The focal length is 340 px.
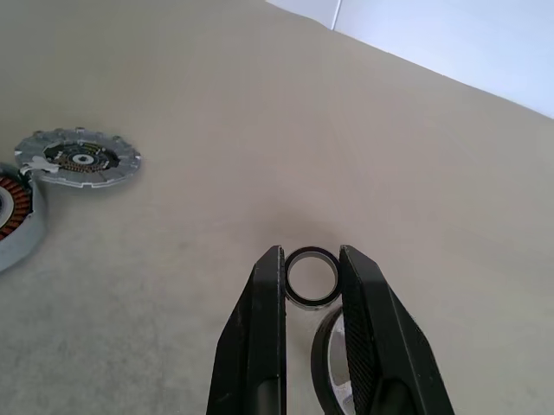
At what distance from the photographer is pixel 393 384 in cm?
6.1

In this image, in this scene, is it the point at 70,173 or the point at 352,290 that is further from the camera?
the point at 70,173

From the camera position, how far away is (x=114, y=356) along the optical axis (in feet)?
0.66

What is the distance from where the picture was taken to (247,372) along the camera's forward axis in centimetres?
6.2

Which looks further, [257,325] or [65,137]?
[65,137]

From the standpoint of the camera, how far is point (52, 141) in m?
0.28

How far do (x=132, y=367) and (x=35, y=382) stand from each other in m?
0.05

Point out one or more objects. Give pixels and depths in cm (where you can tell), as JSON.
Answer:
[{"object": "spoked rotor", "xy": [321, 361]}, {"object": "lid", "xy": [80, 157], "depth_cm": 28.1}]

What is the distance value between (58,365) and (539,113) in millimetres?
791

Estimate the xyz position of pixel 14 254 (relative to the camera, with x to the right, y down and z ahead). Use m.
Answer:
(-0.172, 0.032, 0.224)

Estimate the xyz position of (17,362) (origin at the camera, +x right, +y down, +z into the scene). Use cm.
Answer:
(-14.4, 8.8, 19.0)

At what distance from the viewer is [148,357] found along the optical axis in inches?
8.03

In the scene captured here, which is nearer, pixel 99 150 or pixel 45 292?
pixel 45 292

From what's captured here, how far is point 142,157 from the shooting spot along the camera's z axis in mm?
316

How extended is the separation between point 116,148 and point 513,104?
68.5 cm

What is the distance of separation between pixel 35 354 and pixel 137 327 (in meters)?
0.06

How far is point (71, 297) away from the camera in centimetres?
22.1

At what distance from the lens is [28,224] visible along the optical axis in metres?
0.23
